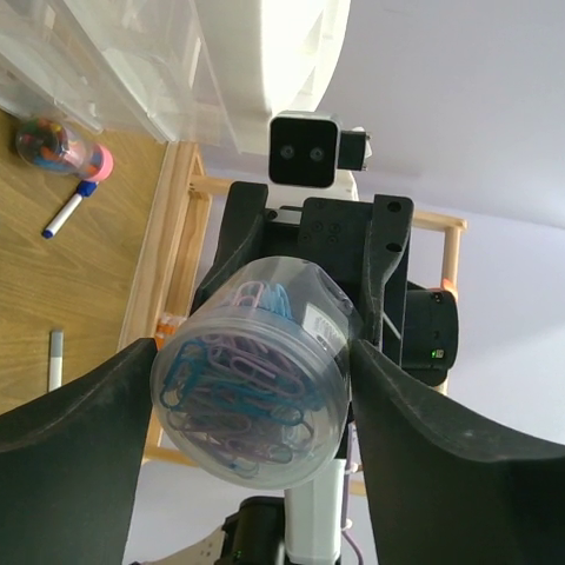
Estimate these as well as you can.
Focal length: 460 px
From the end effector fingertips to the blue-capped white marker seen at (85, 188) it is 44.3 cm.
